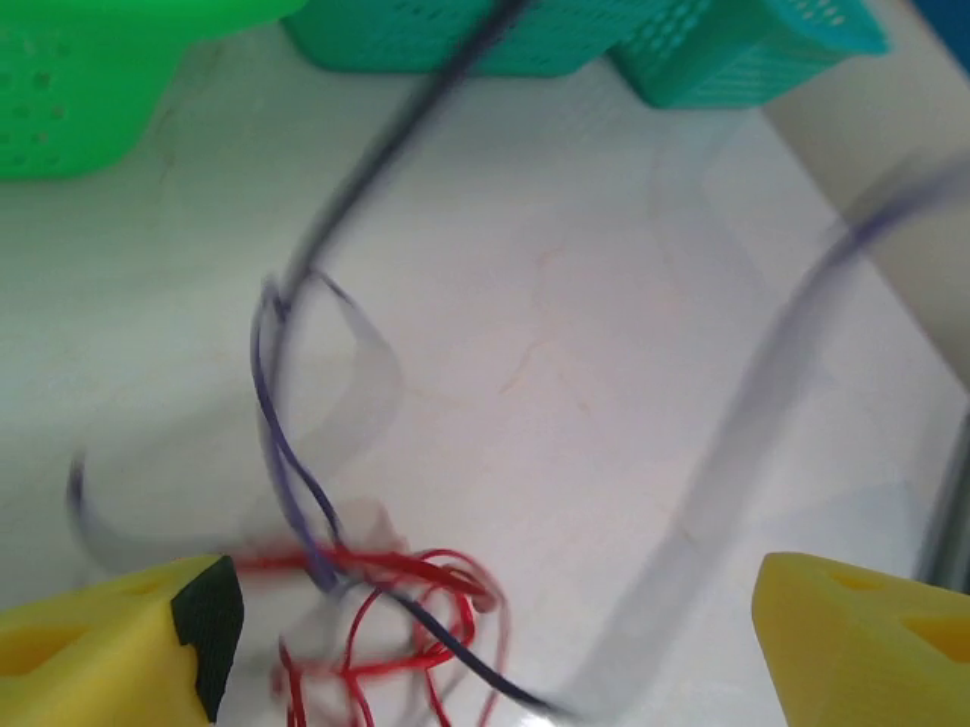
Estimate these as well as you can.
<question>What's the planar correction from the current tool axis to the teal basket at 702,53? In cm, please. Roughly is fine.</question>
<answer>13 centimetres to the right, then 9 centimetres up.</answer>
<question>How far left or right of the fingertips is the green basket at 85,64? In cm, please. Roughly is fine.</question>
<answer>9 centimetres to the left.</answer>
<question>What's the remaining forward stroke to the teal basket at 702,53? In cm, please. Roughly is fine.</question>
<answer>About 35 centimetres.</answer>
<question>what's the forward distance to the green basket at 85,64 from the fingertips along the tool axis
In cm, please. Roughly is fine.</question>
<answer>About 8 centimetres.</answer>
